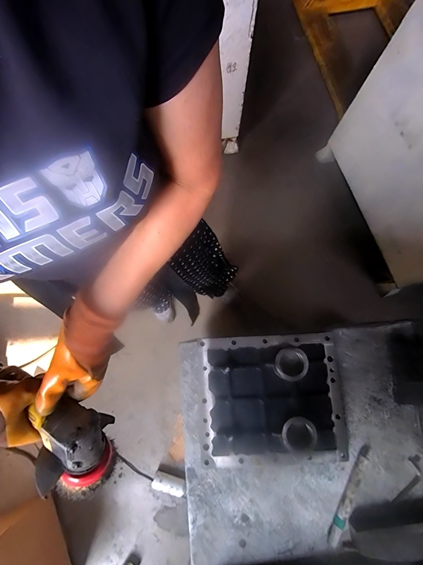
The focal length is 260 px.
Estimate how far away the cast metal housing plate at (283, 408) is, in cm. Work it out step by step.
Edge pixels: (203, 401), (342, 400)
Physical size parallel to the image plane ≈ 24.3 cm
Size in pixels = √((342 − 203)² + (401 − 400)²) = 139 px
Depth = focal length × physical size / size in pixels = 260 × 24.3 / 139 = 45.5 cm
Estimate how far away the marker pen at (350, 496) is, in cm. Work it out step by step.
Edge pixels: (367, 444), (330, 547)
Physical size parallel to the image plane ≈ 17.9 cm
Size in pixels = √((367 − 330)² + (547 − 444)²) = 109 px
Depth = focal length × physical size / size in pixels = 260 × 17.9 / 109 = 42.7 cm
